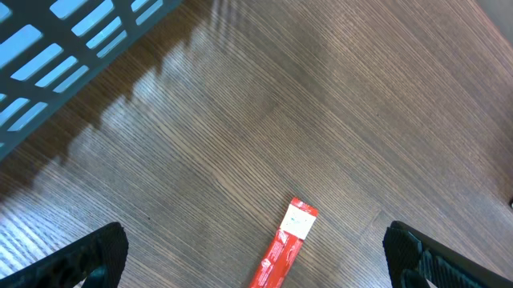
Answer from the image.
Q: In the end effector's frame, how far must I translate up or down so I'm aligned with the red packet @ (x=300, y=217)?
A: 4.1 in down
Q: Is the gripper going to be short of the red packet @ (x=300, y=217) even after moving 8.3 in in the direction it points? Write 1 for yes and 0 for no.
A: 0
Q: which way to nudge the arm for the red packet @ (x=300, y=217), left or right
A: right
